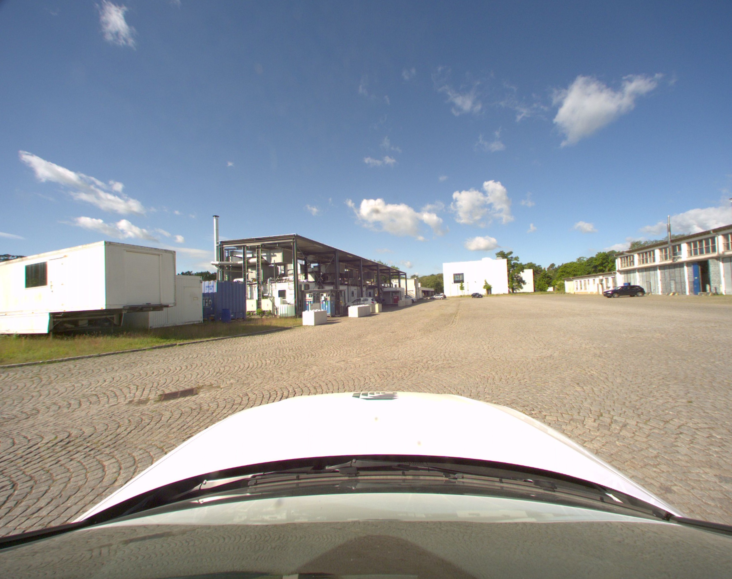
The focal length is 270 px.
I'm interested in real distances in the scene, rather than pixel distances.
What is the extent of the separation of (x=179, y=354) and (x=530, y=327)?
41.2ft

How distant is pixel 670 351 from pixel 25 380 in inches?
574

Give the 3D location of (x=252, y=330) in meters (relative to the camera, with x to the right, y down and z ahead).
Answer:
(-5.90, 2.08, 13.57)

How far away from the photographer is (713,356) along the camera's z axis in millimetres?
5418

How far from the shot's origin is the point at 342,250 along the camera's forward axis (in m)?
31.6

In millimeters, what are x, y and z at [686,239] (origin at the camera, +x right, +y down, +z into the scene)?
(40251, -6053, 35008)

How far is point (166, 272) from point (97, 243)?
90.8 inches

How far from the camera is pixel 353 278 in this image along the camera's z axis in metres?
40.5

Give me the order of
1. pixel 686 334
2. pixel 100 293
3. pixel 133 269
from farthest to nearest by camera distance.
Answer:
pixel 133 269 > pixel 100 293 > pixel 686 334

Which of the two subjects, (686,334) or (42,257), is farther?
(42,257)

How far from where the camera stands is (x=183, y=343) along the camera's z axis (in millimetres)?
10531

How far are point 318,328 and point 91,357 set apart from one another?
844 cm

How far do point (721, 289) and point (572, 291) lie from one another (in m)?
43.7

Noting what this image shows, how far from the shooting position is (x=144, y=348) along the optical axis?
9570 millimetres

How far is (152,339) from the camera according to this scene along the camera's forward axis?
10.7 m

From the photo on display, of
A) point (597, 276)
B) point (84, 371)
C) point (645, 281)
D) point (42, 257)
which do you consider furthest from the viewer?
point (597, 276)

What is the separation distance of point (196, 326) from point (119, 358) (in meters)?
5.00

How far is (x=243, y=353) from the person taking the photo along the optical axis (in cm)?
856

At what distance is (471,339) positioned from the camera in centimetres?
878

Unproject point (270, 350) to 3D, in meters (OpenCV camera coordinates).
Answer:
(-3.27, 2.01, 8.94)

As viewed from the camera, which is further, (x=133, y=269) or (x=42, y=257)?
(x=42, y=257)

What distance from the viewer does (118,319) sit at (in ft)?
44.4
